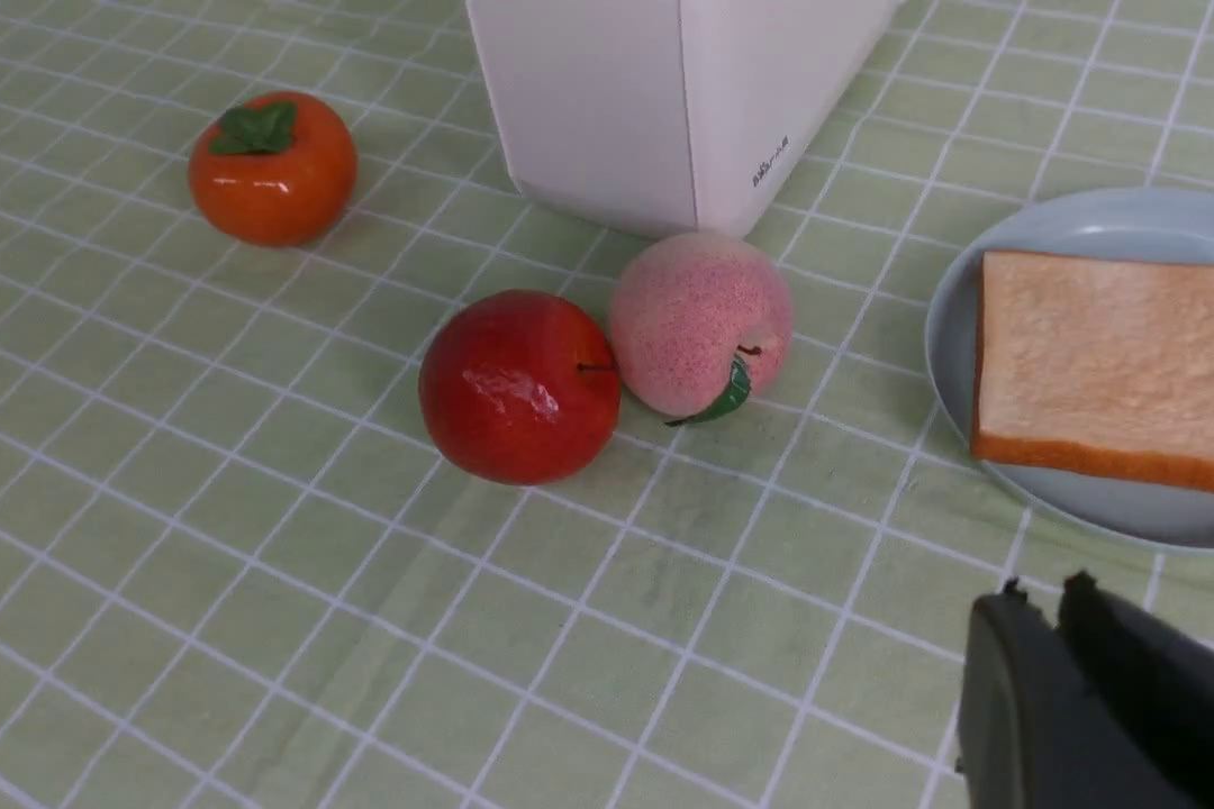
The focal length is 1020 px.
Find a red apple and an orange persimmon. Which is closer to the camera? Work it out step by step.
Red apple: pixel (518, 383), depth: about 39.4 cm
Orange persimmon: pixel (274, 153), depth: about 52.5 cm
Depths: 39.4 < 52.5
Closer: red apple
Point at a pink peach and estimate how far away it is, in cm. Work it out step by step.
Position in the image: (698, 316)
Edges: (608, 325), (791, 325)
Size in pixels = 791 - 608 = 183 px
Physical size: about 7.6 cm
Distance from the camera = focal length * physical size / size in pixels = 1020 * 7.6 / 183 = 42.4 cm
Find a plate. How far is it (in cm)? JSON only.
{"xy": [1119, 223], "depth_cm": 46.7}
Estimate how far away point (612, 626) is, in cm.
40.2
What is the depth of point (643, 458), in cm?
44.8
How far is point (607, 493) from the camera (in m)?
0.44
